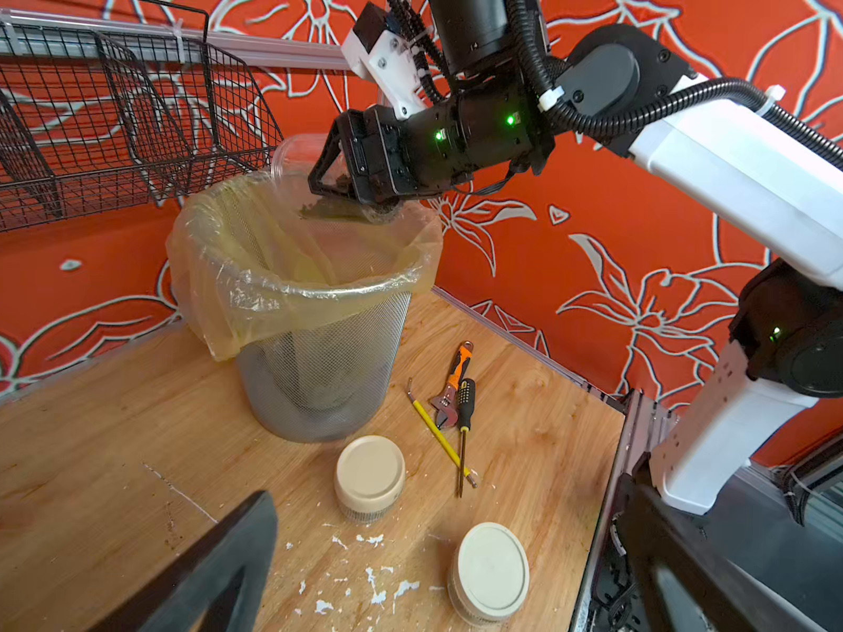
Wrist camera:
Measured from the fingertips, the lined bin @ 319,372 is thirty-six centimetres away.
